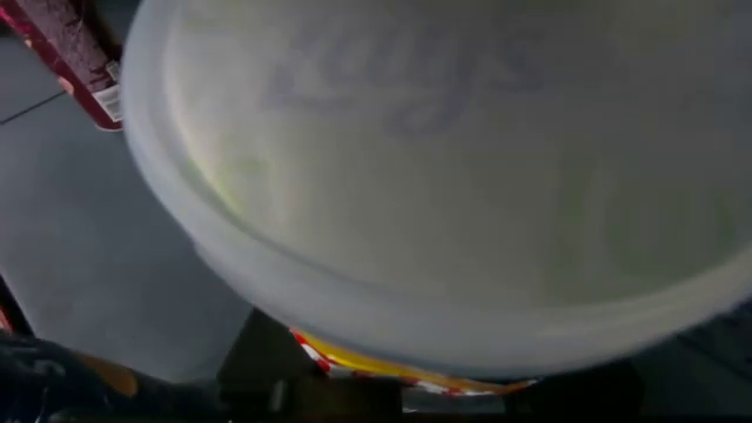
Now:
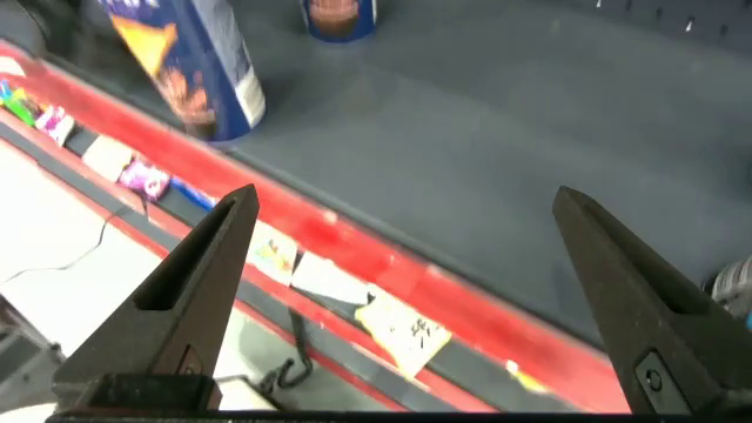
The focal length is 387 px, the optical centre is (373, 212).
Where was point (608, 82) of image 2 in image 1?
out of view
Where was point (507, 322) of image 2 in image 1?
out of view
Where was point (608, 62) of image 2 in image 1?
out of view
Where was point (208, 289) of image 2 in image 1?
on the gripper
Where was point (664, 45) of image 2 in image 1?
out of view
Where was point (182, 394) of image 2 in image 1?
on the gripper
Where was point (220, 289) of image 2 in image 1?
on the gripper
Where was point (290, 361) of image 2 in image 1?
out of view
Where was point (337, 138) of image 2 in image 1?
out of view
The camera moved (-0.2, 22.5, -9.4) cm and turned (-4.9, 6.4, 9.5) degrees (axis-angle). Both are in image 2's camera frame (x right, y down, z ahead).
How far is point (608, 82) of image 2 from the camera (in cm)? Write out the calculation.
In image 1: out of view, so can't triangulate
Estimated depth ≈ 30.9 cm
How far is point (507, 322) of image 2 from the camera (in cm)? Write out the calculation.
In image 1: out of view, so can't triangulate
Estimated depth ≈ 21.7 cm
